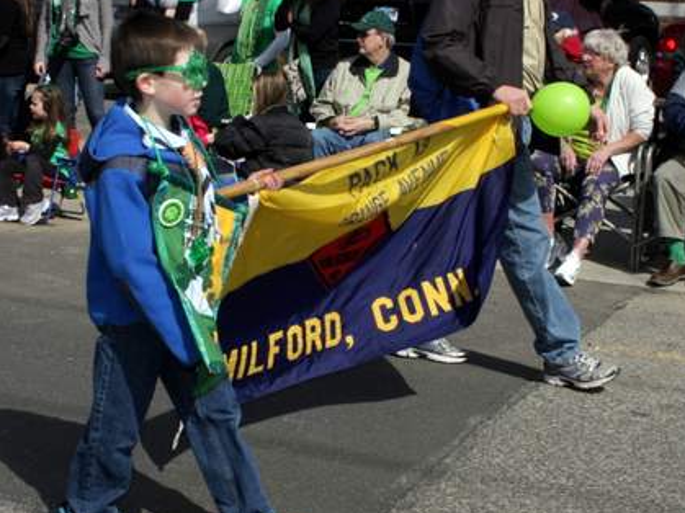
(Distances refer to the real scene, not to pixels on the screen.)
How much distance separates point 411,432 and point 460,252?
783 mm

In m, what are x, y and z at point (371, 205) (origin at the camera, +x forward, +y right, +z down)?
(5.95, 0.11, -0.20)

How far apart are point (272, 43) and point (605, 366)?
5034 millimetres

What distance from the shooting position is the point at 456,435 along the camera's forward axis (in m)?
6.20

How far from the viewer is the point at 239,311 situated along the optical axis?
5.58 m

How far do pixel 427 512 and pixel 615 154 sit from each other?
4.40 meters

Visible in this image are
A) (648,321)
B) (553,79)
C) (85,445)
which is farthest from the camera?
(648,321)

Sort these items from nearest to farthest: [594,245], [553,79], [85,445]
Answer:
1. [85,445]
2. [553,79]
3. [594,245]

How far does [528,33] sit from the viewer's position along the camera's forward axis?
662cm

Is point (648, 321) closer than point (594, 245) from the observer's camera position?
Yes

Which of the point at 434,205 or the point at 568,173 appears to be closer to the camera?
the point at 434,205

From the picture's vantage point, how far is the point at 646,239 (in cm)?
960

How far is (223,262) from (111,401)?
608 mm

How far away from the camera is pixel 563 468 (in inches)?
229

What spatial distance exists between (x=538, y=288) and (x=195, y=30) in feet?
8.03

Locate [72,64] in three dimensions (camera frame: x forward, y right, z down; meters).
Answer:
(12.21, -2.14, -1.52)

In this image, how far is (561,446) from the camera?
608 centimetres

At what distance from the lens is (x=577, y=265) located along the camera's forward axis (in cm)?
927

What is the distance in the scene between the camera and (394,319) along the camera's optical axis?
20.3ft

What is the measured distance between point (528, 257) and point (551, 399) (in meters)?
0.64

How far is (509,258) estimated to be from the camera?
21.9ft

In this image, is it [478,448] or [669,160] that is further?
[669,160]

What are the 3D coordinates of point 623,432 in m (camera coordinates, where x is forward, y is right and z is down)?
(6.30, 1.16, 0.72)
